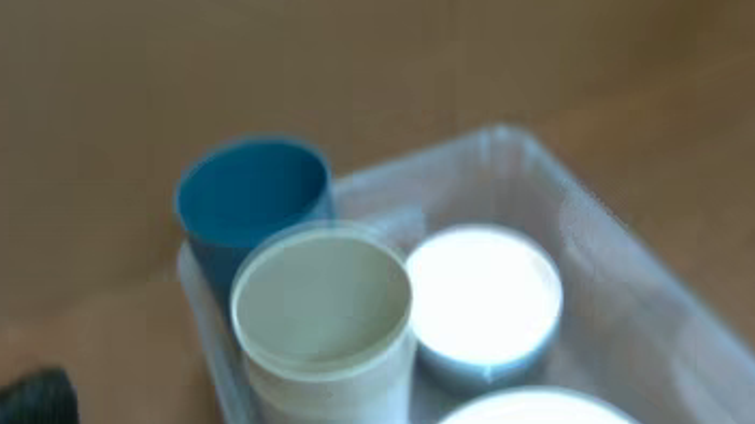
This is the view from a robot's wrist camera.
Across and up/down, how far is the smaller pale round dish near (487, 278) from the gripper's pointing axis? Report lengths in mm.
right 45 and down 236
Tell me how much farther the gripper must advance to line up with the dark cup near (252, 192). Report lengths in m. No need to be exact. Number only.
0.33
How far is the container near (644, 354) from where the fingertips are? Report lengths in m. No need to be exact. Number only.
0.43
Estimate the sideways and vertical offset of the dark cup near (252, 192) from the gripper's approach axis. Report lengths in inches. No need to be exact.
left 4 and down 6
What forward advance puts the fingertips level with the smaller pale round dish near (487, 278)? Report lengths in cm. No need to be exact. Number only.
35
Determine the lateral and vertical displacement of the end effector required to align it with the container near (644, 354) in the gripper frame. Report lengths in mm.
right 151 and down 262
